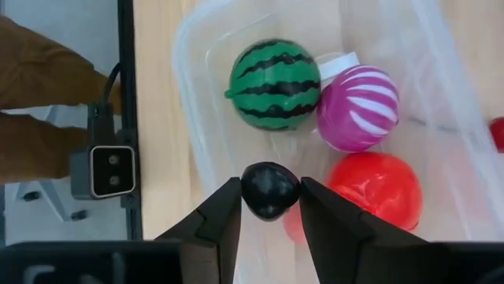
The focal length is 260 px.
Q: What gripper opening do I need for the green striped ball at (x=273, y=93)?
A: 6 cm
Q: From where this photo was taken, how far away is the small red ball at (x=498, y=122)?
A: 15 cm
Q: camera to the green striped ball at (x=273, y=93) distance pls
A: 15 cm
